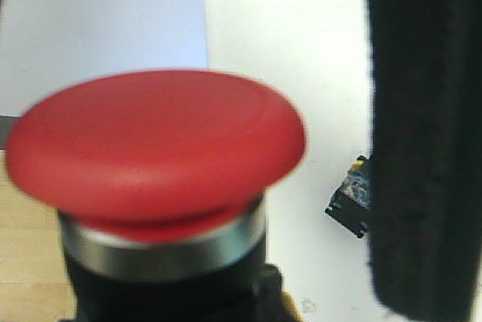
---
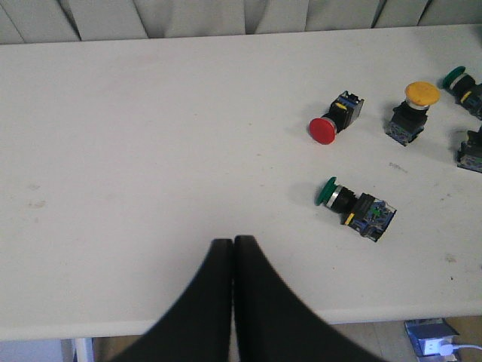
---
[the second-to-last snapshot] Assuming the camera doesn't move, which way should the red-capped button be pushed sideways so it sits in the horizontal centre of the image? right
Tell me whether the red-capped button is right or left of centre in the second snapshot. right
